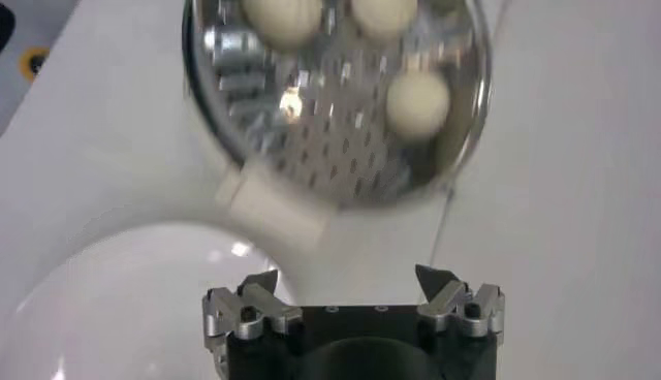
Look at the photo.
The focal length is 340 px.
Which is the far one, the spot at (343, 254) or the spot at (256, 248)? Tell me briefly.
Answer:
Farther: the spot at (343, 254)
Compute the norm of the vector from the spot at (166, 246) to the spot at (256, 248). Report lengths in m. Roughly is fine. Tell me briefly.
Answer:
Looks like 0.11 m.
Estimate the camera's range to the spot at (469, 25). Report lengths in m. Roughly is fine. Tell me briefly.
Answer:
I'd say 0.37 m.
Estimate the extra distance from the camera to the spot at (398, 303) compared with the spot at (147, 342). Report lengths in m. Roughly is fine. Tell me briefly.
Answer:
Looks like 0.17 m.
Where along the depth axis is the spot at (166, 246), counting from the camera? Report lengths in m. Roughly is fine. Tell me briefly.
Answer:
Roughly 0.39 m from the viewpoint.
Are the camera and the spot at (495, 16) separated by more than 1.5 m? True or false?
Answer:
False.
